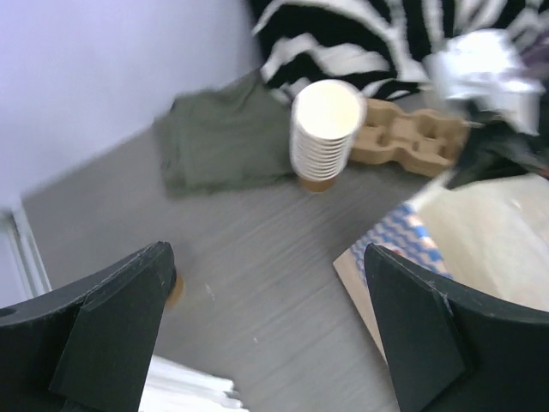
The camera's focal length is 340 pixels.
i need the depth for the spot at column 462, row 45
Roughly 22.4 cm from the viewpoint.
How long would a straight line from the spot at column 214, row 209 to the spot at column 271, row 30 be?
34.2 cm
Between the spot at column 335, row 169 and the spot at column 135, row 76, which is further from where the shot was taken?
The spot at column 135, row 76 is further away.
